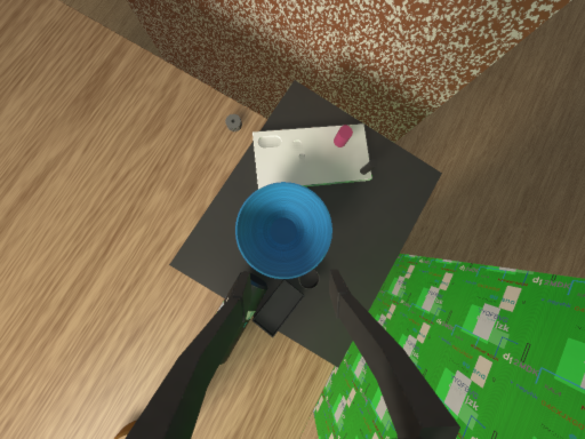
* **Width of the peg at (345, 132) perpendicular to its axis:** 25 millimeters
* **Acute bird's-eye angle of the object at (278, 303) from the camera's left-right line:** 51 deg
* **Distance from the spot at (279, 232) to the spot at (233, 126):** 213 millimeters
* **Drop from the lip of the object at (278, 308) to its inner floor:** 8 millimeters
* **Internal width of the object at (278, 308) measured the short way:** 43 millimeters
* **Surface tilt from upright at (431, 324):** 0 deg
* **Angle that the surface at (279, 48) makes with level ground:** 90 deg
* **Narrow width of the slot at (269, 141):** 23 millimeters
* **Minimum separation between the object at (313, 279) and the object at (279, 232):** 34 millimeters
